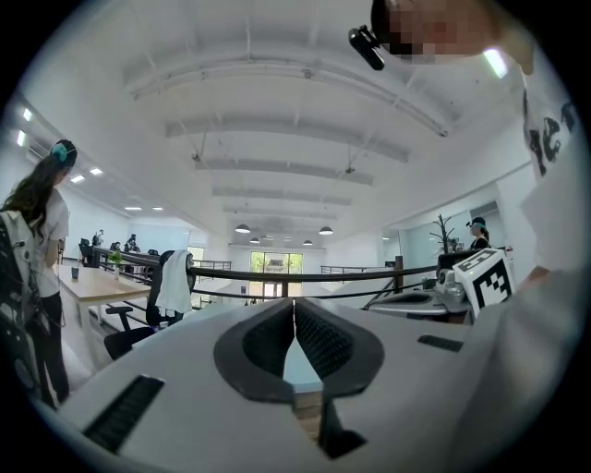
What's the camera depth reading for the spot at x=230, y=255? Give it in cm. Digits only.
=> 651
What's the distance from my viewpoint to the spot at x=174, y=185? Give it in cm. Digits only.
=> 279
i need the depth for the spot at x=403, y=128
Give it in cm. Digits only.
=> 196
